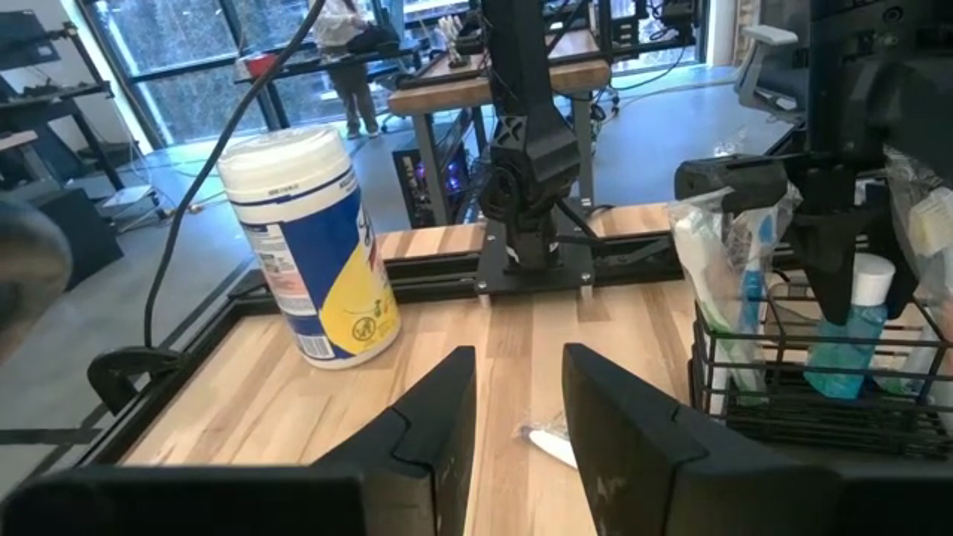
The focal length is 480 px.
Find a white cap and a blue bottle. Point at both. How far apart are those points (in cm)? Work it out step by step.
White cap: at (874, 270), depth ≈ 25.3 cm
Blue bottle: at (831, 355), depth ≈ 27.7 cm
Difference in the image plane ≈ 4.9 cm
Depth difference = 27.7 - 25.3 = 2.4 cm
Straight-line distance = √(difference in the image plane² + depth difference²) = √(4.9² + 2.4²) = 5.5 cm
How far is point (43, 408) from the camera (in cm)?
199.0
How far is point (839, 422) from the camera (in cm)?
30.2
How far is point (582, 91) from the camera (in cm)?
162.3
